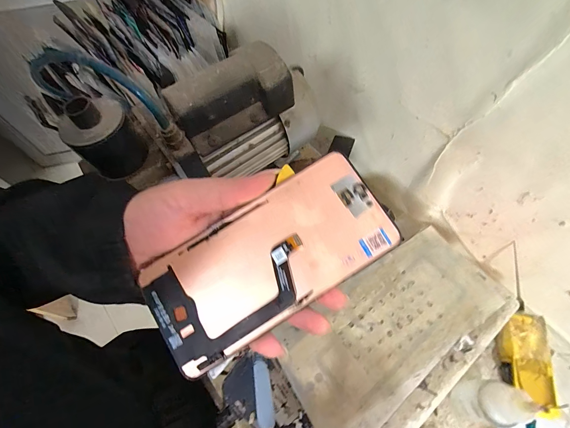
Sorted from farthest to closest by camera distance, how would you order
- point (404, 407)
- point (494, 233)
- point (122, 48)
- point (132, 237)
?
point (122, 48)
point (494, 233)
point (404, 407)
point (132, 237)

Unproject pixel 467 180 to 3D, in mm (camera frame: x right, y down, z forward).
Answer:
(222, -41, 359)

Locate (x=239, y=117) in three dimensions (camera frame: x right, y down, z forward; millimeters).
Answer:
(-51, -107, 335)

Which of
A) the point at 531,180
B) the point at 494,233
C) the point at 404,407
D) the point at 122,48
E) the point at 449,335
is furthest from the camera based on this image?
the point at 122,48

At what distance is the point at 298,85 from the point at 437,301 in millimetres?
273

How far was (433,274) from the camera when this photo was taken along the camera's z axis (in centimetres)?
24.0

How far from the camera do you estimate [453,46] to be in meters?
0.29

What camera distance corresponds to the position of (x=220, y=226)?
20.0 cm

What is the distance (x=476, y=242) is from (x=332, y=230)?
0.31 meters

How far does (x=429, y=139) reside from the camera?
1.220 feet

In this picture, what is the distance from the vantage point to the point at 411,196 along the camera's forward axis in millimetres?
449

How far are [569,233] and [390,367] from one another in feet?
0.81

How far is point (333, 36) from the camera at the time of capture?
423 mm

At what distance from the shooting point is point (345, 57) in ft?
1.39

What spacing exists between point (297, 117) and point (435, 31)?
0.545 ft

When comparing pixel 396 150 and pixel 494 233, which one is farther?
pixel 396 150

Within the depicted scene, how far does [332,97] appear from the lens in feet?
1.57

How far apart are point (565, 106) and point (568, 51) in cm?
4.4

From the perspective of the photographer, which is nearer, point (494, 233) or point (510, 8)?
point (510, 8)

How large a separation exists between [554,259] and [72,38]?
92.5 centimetres

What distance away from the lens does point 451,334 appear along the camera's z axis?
21.8cm

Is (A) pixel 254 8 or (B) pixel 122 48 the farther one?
(A) pixel 254 8

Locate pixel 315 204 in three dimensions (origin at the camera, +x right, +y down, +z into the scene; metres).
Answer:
(0.020, -0.006, 0.202)
